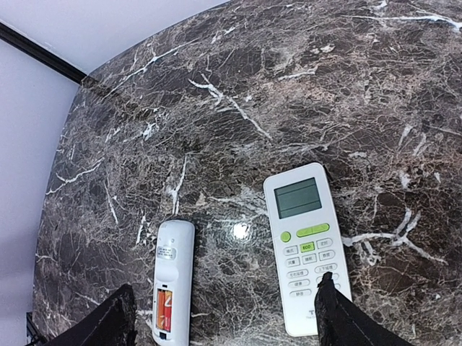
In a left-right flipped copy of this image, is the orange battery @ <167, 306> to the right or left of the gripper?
right

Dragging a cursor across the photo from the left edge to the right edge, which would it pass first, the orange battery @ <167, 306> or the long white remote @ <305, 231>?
the orange battery

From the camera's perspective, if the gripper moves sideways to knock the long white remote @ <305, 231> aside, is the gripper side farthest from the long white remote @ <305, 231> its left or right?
left

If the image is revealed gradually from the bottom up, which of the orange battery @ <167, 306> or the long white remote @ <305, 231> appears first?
the orange battery

